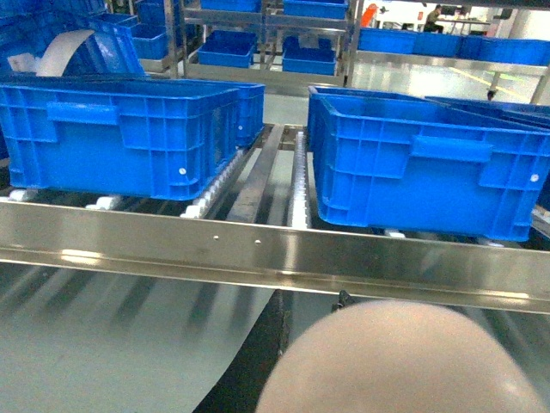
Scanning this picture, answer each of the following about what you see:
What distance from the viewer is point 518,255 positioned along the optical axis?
46.6 centimetres

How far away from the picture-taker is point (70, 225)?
477mm

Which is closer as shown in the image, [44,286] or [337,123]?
[337,123]

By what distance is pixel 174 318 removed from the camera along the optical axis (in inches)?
31.23

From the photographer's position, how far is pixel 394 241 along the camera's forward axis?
0.464 meters

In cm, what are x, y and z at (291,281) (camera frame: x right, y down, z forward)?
(1.4, 9.4, 50.8)

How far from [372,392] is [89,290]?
0.938m

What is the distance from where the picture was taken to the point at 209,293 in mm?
868

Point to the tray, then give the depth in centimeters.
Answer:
(404,185), 49.4 centimeters

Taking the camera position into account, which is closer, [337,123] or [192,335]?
[337,123]

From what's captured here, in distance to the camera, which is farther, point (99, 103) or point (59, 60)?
point (59, 60)

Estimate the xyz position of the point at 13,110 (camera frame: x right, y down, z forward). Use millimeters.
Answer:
(-393, -157, 506)

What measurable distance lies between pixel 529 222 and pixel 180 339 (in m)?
0.682

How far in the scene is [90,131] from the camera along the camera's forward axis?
0.514 meters

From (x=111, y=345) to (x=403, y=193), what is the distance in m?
0.652

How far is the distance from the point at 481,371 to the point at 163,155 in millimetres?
522

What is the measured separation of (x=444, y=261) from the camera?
1.559 ft

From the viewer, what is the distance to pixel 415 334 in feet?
0.243
